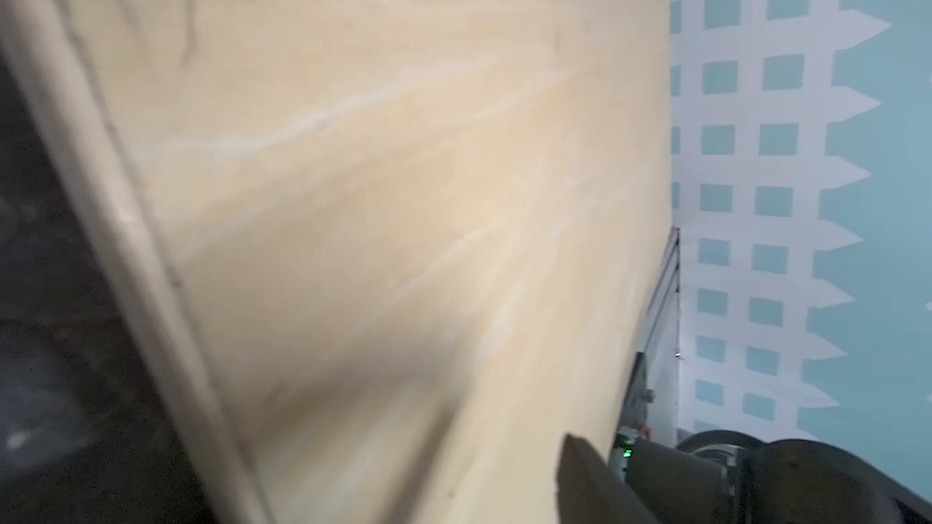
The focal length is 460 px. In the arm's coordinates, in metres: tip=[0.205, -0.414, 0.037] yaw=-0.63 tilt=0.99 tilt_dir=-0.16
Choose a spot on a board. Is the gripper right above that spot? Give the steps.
Board: at (325, 16)
Going straight down, the gripper lands at: (347, 430)
Gap right in the picture ≈ -0.024 m
Gap up in the picture ≈ 0.079 m
Picture right, in the arm's axes = (cos(yaw), sin(yaw)) = (cos(-0.63), sin(-0.63)) = (0.808, -0.589)
Picture up, in the arm's axes = (-sin(yaw), cos(yaw)) = (0.589, 0.808)
Move = gap right × picture right + gap up × picture up = -0.024 × (0.808, -0.589) + 0.079 × (0.589, 0.808) = (0.027, 0.078) m
Target = tip + move = (0.205, -0.414) + (0.027, 0.078) = (0.232, -0.336) m
Distance to move = √(0.027² + 0.078²) = 0.083 m
Lined up (within 0.02 m)? 0.083 ≥ 0.02, so no
